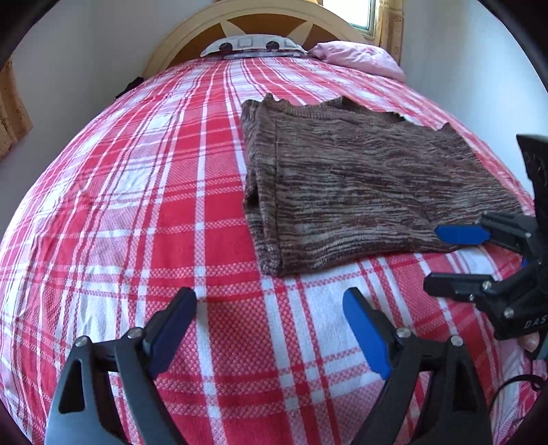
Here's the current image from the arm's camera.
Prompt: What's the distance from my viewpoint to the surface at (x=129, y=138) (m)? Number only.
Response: 0.258

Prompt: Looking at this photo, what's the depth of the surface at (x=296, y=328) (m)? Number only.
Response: 0.107

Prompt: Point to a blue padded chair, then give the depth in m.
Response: Not in the image

